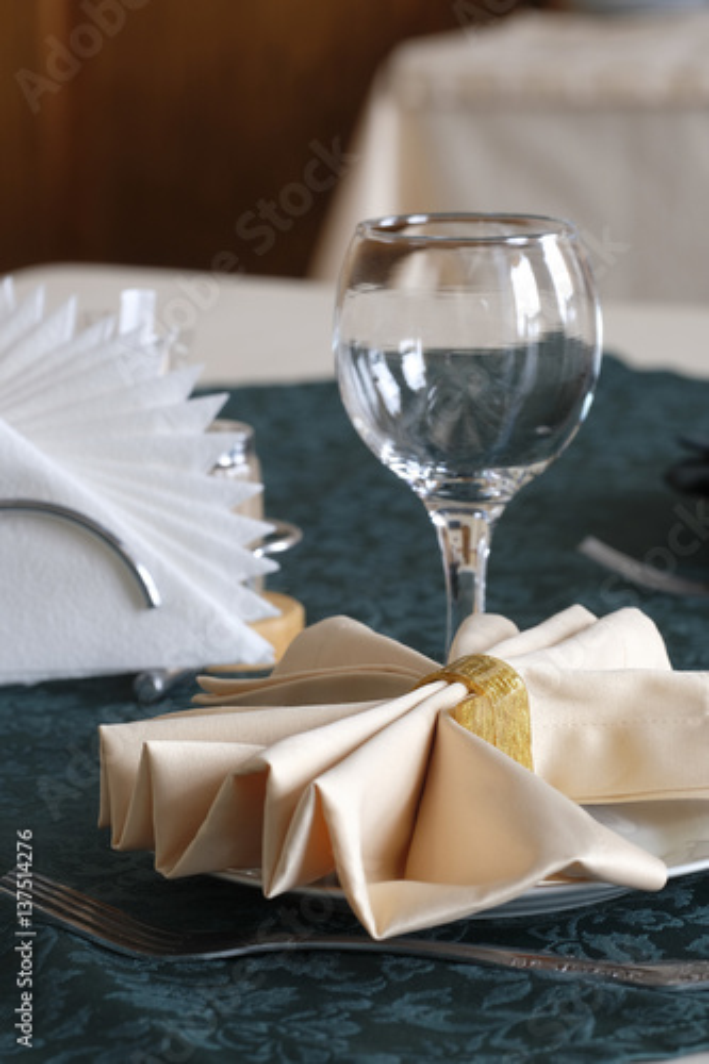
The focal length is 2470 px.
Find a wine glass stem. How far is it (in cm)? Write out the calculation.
Position in the image: (463, 556)
Endpoints: (448, 650), (465, 505)
Span in pixels = sqrt((465 - 448)^2 + (650 - 505)^2) = 146 px
Physical span ≈ 4.7 cm
Distance = focal length * physical span / span in pixels = 2470 * 4.7 / 146 = 79.5 cm
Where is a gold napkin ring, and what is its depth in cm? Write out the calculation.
Position in the image: (492, 703)
Endpoints: (458, 658), (533, 769)
Span in pixels = sqrt((533 - 458)^2 + (769 - 658)^2) = 134 px
Physical span ≈ 3.7 cm
Distance = focal length * physical span / span in pixels = 2470 * 3.7 / 134 = 68.2 cm
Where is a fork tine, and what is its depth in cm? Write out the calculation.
Position in the image: (99, 909)
Endpoints: (33, 882), (179, 941)
Span in pixels = sqrt((179 - 33)^2 + (941 - 882)^2) = 157 px
Physical span ≈ 4.4 cm
Distance = focal length * physical span / span in pixels = 2470 * 4.4 / 157 = 69.2 cm
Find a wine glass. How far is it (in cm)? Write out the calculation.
Position in the image: (467, 367)
Endpoints: (450, 643), (467, 213)
Span in pixels = sqrt((467 - 450)^2 + (643 - 213)^2) = 430 px
Physical span ≈ 13.1 cm
Distance = focal length * physical span / span in pixels = 2470 * 13.1 / 430 = 75.2 cm
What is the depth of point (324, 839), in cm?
63.6
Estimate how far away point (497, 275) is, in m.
0.742
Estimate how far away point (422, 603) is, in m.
0.983
